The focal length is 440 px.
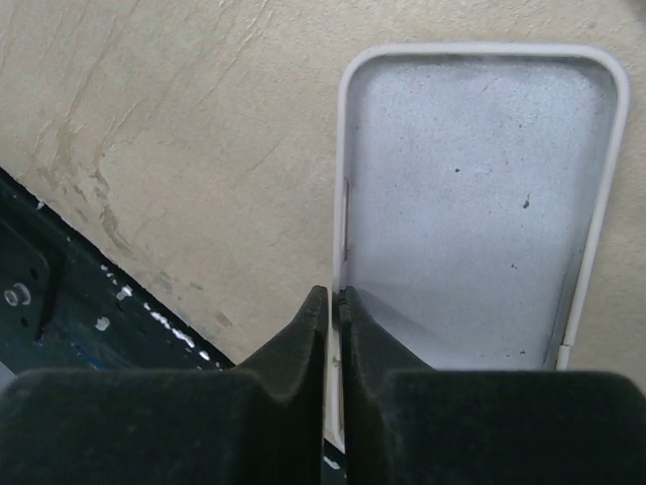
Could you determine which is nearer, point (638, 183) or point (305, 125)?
point (638, 183)

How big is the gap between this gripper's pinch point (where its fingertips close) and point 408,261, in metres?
0.028

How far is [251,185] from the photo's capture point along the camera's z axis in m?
0.172

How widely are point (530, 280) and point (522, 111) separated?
0.171ft

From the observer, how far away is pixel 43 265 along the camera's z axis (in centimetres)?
22.8

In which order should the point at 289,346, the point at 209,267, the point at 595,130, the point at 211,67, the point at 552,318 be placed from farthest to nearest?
the point at 209,267
the point at 211,67
the point at 552,318
the point at 595,130
the point at 289,346

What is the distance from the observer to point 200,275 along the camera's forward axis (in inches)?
7.88

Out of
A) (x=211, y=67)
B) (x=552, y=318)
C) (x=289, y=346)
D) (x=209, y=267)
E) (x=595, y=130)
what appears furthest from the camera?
(x=209, y=267)

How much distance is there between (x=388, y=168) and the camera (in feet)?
0.473

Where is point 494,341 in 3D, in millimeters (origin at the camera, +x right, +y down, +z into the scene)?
(59, 34, 148)

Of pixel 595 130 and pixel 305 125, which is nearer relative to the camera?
pixel 595 130

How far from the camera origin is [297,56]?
0.148 metres

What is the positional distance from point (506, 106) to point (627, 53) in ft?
0.102

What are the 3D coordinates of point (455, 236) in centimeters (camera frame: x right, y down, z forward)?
(4.3, -0.2, 14.2)

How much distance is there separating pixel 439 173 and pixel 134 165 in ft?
0.437

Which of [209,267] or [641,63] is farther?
[209,267]

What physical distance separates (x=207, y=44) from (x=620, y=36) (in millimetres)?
130

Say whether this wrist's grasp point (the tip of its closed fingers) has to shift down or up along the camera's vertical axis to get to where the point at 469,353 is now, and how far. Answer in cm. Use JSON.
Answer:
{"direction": "down", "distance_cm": 2.2}

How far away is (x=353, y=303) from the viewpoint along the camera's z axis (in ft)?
0.402

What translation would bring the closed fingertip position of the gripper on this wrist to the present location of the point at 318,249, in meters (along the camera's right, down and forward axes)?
(-0.005, -0.015, 0.019)

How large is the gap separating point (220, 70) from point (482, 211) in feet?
0.347

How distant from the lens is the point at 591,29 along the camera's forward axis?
11.1 cm

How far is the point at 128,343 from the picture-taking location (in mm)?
233

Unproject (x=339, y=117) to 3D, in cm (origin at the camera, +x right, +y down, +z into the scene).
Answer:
(0.5, -4.0, 14.3)

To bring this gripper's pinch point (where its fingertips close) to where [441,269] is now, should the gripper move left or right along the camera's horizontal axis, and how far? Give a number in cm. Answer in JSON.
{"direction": "right", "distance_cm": 3.7}

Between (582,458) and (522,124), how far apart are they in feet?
0.370

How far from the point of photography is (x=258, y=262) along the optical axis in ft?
0.601
